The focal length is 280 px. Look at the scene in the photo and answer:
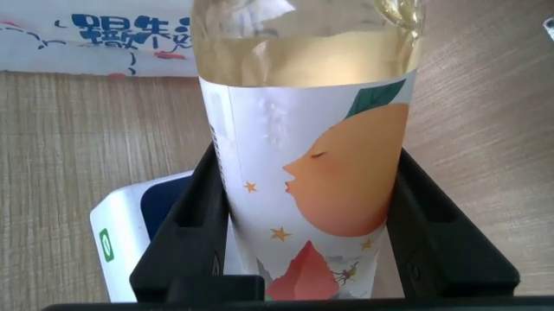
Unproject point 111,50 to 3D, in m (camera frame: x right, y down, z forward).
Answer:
(-0.118, -0.074, 0.200)

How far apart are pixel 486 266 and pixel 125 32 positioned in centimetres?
22.4

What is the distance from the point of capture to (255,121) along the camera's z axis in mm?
72

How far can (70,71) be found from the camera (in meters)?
0.203

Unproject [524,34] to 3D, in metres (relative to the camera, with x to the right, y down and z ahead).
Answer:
(0.278, -0.137, 0.319)

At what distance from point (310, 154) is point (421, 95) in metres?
0.366

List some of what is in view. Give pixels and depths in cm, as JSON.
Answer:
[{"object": "bottle", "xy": [312, 173], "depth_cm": 7.8}, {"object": "barcode scanner", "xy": [130, 233], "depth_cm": 14.6}, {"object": "bag", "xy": [86, 39], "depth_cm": 18.3}]

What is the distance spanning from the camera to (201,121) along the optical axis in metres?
0.262

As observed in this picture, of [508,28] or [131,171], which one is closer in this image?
[131,171]

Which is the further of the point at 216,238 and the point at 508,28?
the point at 508,28

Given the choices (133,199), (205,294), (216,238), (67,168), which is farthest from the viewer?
(67,168)

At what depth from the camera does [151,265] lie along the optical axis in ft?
0.229

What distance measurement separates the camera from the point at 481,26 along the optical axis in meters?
0.335

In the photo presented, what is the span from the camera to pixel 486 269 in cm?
6.5

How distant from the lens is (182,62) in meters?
0.242

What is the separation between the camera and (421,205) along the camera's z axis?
84 millimetres

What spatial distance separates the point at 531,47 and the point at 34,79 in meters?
0.472

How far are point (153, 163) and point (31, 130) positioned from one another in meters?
0.076
